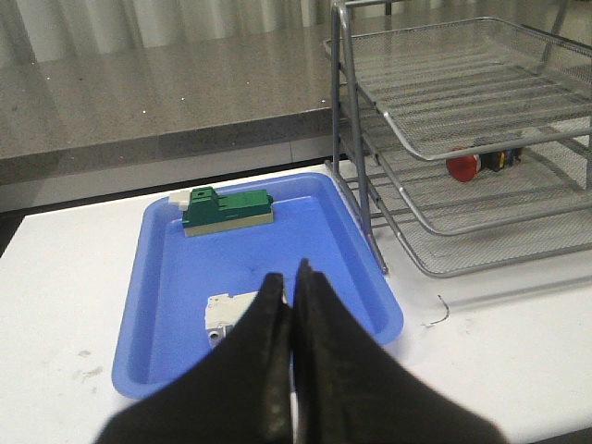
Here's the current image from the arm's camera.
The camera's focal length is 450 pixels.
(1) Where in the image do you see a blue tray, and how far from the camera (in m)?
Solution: (157,304), 0.489 metres
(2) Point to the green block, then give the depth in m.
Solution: (227,209), 0.582 metres
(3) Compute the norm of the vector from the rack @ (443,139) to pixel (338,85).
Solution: 0.189 metres
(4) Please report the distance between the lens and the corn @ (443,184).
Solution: The camera can't see the corn from here.
